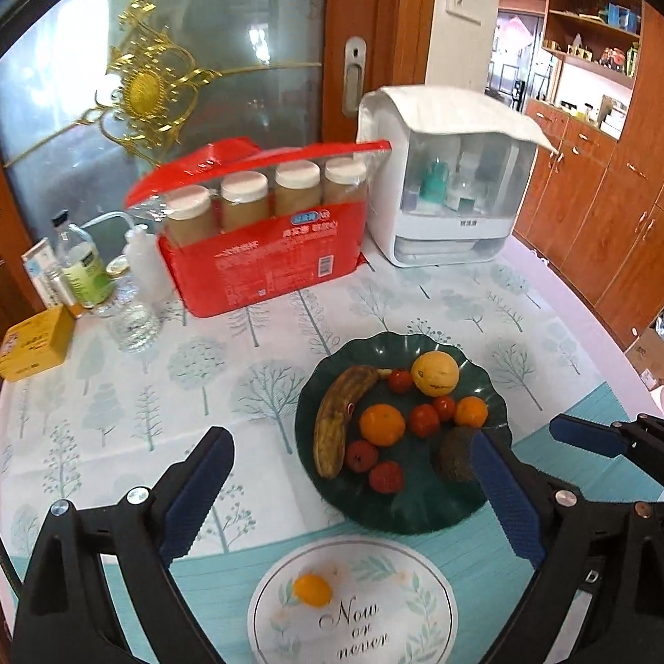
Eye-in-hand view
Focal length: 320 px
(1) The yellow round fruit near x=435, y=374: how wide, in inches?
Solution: Approx. 2.1 inches
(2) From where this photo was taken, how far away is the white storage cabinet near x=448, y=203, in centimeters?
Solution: Approx. 44.4 centimeters
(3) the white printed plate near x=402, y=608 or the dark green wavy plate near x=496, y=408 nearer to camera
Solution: The white printed plate
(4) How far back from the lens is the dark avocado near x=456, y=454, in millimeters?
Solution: Approx. 272 millimeters
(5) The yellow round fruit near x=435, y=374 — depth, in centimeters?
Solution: Approx. 33.5 centimeters
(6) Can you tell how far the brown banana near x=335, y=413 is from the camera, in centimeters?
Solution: Approx. 31.0 centimeters
